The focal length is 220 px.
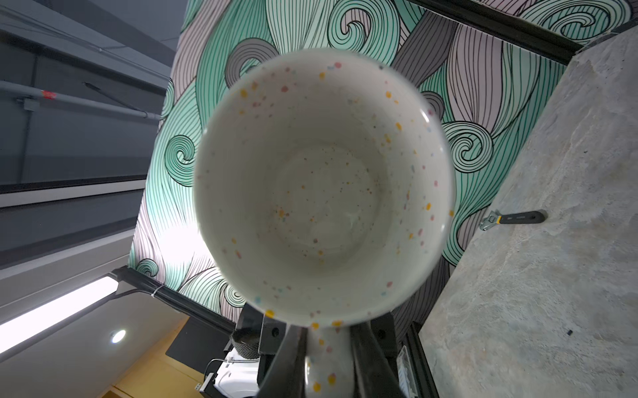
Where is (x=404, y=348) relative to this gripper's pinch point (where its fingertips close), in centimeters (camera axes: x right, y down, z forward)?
(21.8, 35.6, 54.2)

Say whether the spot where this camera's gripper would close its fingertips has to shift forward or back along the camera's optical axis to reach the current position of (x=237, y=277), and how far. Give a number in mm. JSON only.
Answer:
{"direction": "back", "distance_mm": 21}

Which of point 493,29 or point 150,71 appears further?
point 150,71

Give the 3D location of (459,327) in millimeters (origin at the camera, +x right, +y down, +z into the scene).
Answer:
(279, 264, 478)

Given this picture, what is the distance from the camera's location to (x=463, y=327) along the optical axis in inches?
18.42

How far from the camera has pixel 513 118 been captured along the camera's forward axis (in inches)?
21.94

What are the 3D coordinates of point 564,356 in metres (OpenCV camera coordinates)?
(0.297, 0.190, 0.281)

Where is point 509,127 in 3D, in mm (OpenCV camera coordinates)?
(452, -160, 561)

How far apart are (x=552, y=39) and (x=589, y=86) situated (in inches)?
6.73

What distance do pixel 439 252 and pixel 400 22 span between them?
660 millimetres

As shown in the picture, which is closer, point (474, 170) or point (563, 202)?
point (563, 202)

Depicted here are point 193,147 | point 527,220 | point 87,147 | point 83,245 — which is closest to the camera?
point 527,220

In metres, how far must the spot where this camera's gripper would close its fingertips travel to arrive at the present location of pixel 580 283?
0.396

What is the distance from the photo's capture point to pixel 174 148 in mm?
691

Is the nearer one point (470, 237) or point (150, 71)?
point (470, 237)

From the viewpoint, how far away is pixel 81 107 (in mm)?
1847

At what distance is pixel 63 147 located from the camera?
1835mm

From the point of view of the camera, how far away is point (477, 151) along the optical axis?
579mm

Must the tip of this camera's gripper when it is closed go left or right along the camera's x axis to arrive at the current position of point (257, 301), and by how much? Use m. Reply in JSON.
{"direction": "left", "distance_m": 0.021}

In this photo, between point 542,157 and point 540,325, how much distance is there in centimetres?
30.2

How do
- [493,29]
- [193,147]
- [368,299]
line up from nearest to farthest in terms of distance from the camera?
[368,299]
[493,29]
[193,147]

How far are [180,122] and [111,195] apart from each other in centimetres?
215.1

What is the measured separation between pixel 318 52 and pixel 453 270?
27.20 inches

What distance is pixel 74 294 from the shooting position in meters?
0.601

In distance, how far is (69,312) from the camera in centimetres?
56.9

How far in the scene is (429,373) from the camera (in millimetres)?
504

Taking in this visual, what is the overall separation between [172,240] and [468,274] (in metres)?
0.868
